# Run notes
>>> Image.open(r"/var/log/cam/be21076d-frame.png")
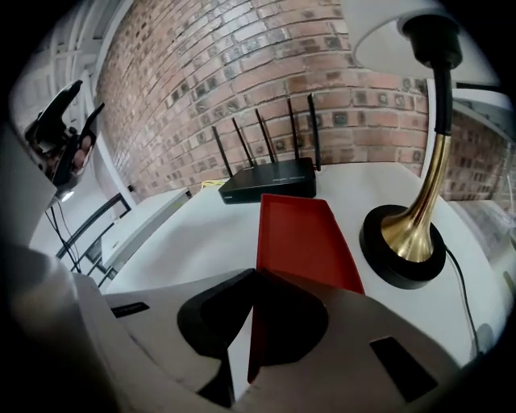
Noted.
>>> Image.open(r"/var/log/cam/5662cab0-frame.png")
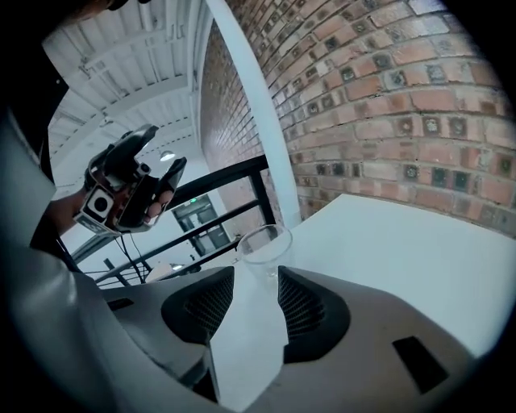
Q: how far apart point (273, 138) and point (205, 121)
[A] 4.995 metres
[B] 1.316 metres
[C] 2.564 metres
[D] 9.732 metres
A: [C] 2.564 metres
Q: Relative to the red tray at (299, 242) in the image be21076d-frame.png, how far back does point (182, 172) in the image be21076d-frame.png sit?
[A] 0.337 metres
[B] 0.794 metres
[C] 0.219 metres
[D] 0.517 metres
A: [D] 0.517 metres
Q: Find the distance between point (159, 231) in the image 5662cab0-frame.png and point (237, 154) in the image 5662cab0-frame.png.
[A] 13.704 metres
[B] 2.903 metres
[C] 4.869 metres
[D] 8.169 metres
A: [C] 4.869 metres
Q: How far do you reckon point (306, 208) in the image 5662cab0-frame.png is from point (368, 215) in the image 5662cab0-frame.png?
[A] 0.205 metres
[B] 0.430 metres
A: [B] 0.430 metres
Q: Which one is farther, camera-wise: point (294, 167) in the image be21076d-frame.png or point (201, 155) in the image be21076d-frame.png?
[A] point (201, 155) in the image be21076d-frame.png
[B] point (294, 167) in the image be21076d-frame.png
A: [A] point (201, 155) in the image be21076d-frame.png
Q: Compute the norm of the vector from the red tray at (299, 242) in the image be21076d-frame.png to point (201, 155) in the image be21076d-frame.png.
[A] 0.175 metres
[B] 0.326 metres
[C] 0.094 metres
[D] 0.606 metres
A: [D] 0.606 metres
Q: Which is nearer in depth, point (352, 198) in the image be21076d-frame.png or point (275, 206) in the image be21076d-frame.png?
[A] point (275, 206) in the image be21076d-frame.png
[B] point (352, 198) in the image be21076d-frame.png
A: [A] point (275, 206) in the image be21076d-frame.png
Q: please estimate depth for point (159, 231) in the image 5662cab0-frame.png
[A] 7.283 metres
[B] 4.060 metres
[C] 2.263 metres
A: [B] 4.060 metres
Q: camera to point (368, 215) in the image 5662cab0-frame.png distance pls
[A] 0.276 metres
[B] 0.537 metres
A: [A] 0.276 metres
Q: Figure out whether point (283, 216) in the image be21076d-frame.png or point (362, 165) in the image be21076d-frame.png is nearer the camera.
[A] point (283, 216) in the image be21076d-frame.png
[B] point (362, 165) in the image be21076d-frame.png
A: [A] point (283, 216) in the image be21076d-frame.png
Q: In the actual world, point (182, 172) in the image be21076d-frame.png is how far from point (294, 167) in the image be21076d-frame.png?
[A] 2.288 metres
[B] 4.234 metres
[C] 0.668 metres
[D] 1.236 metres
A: [C] 0.668 metres
